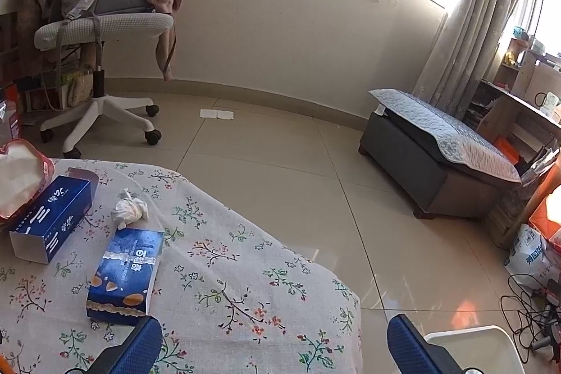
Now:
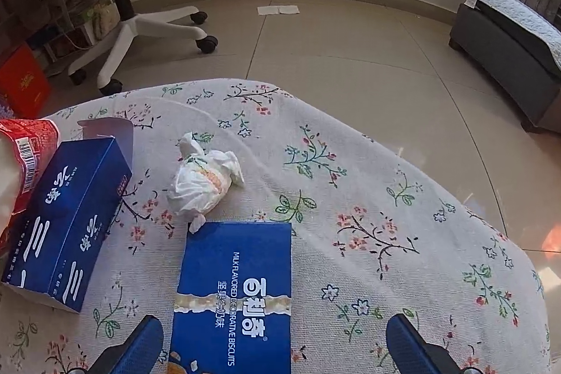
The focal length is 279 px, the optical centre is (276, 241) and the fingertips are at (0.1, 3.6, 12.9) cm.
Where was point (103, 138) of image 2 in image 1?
[83, 180]
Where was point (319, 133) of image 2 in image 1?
[196, 202]
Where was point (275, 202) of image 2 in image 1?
[162, 230]
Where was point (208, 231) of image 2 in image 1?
[126, 230]
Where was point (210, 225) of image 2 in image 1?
[127, 229]
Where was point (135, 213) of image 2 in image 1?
[90, 223]
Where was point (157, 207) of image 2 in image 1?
[103, 223]
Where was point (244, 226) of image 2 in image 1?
[142, 230]
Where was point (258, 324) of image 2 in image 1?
[138, 266]
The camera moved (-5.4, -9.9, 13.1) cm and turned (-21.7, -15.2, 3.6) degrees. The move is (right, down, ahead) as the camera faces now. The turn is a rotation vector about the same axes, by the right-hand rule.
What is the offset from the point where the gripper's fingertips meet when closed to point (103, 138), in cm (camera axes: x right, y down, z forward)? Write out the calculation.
Match in image 1: (83, 180)
Lens distortion: too large to triangulate
Depth by eye ≈ 14.1 cm
Right of the camera ≈ -10.8 cm
Down from the camera ≈ -6.5 cm
Offset = (right, down, depth) - fingertips = (-10.8, -6.5, 14.1) - (0.1, 3.6, 12.9) = (-10.9, -10.1, 1.2) cm
Would the fingertips close on that exact spot? no
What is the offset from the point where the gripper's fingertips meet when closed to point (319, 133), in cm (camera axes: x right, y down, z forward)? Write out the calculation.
Match in image 1: (196, 202)
Lens distortion: too large to triangulate
Depth by eye ≈ 20.2 cm
Right of the camera ≈ 3.3 cm
Down from the camera ≈ -8.4 cm
Offset = (right, down, depth) - fingertips = (3.3, -8.4, 20.2) - (0.1, 3.6, 12.9) = (3.2, -12.0, 7.3) cm
Would the fingertips close on that exact spot? no
